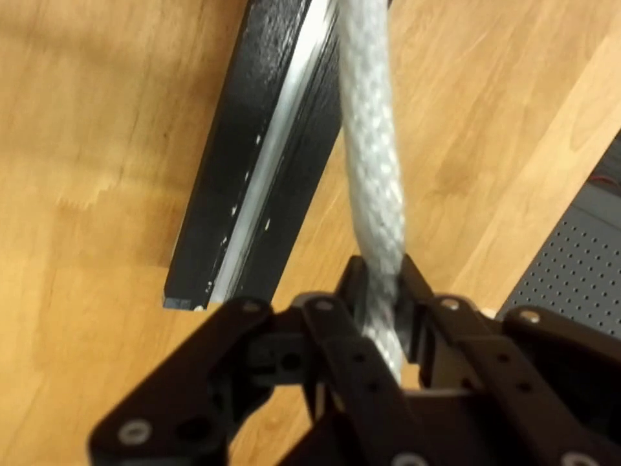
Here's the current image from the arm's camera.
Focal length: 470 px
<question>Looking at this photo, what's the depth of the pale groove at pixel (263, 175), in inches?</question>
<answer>Looks like 10.4 in.</answer>
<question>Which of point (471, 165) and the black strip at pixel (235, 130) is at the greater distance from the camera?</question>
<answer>Probably point (471, 165).</answer>
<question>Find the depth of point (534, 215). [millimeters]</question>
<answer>Depth: 424 mm.</answer>
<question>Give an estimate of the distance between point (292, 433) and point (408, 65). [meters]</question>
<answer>Close to 0.270 m.</answer>
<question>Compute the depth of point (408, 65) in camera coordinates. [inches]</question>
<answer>That's 12.7 in.</answer>
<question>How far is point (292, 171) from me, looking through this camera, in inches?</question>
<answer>I'd say 10.6 in.</answer>
